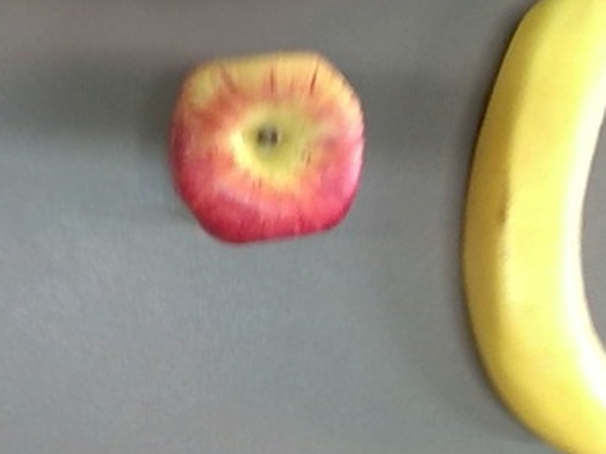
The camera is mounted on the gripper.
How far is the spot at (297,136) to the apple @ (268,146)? 10 mm
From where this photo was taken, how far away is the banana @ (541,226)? 300 mm
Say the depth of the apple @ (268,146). 259 mm
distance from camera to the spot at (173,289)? 309 mm
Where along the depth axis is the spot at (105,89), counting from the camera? 302 mm
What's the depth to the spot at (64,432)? 301 mm
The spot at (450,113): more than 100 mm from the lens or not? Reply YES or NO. YES
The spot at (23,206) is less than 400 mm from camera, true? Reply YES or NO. YES
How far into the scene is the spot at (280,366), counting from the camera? 318 mm
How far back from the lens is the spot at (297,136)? 259 mm
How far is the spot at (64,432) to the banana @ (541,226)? 191 mm
